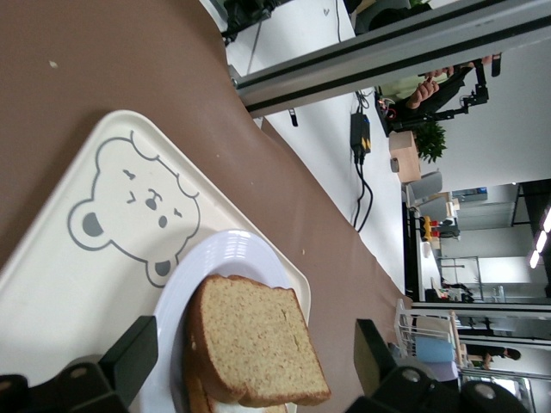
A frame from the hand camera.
Pixel (421, 315): more than 69 inches from the lens or not? Answer: no
Can you tell if pixel (276, 107) is more than 39 inches away from the camera? Answer: no
Compute the depth of pixel (84, 21) in camera coordinates. Use inches. Answer: 9.6 inches
what depth is pixel (89, 80) at
Use inches. Answer: 9.6 inches
What distance separates pixel (433, 351) from the camera? Use inches. Answer: 40.7 inches
What distance separates pixel (172, 225) from the camera? Use inches. Answer: 11.6 inches
Where along the depth axis is pixel (177, 187), counting from the camera? Use inches. Answer: 12.0 inches
